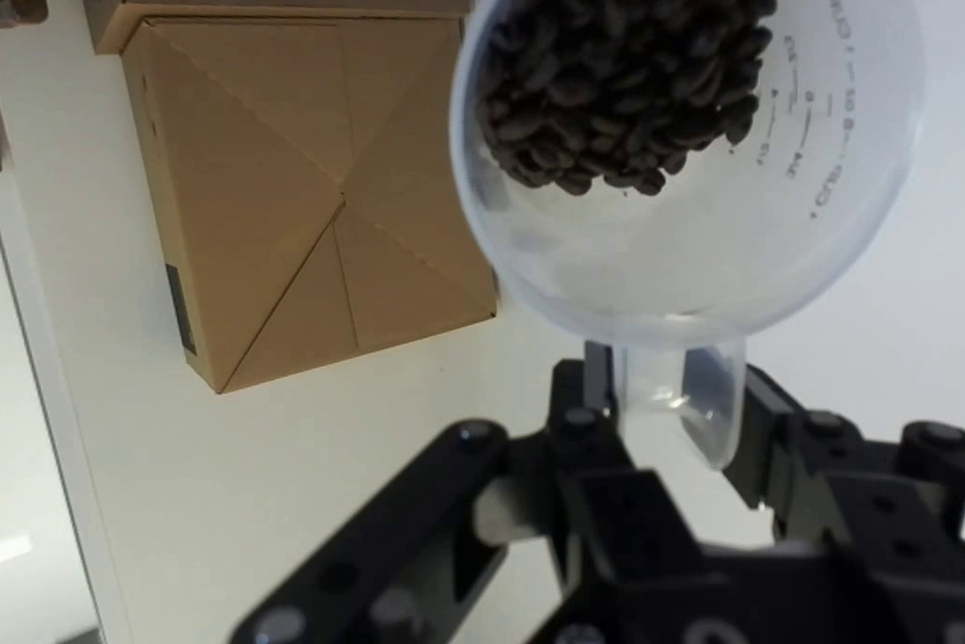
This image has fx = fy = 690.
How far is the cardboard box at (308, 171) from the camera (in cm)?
112.5
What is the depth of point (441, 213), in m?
1.293
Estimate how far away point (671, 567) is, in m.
0.084
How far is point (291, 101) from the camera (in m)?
1.098
